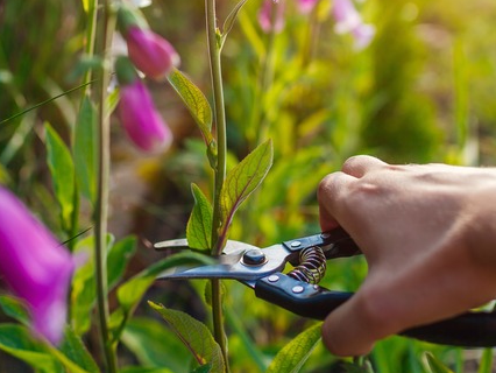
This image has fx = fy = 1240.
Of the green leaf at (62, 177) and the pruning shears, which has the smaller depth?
I'd say the pruning shears.
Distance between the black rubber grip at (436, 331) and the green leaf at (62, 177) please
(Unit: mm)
Looks like 278 mm.
